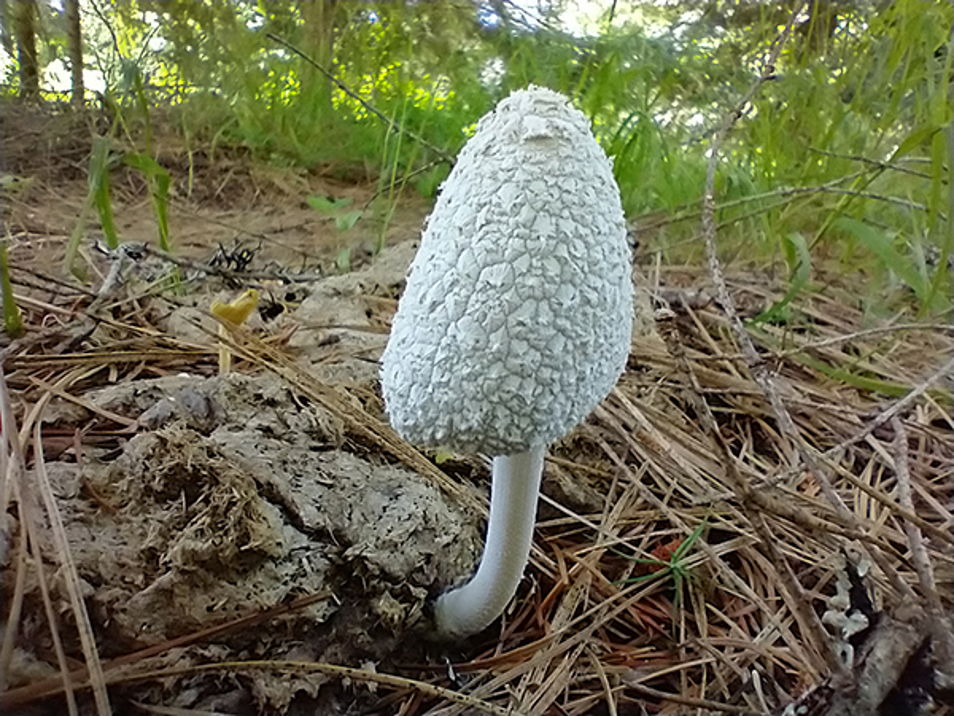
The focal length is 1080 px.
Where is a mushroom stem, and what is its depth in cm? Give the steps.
Pixel: (498, 548)
Endpoints: (463, 635), (536, 447)
Span in pixels = √((536 - 463)² + (635 - 447)²) = 202 px
Actual span ≈ 4.3 cm
Distance = focal length · actual span / span in pixels = 1080 · 4.3 / 202 = 23.0 cm
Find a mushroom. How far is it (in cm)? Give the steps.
Pixel: (511, 320)
Endpoints: (463, 635), (549, 91)
Span in pixels = √((549 - 463)² + (635 - 91)²) = 551 px
Actual span ≈ 9.9 cm
Distance = focal length · actual span / span in pixels = 1080 · 9.9 / 551 = 19.4 cm
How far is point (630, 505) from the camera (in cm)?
28.0
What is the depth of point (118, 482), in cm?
23.0
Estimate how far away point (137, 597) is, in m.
0.211
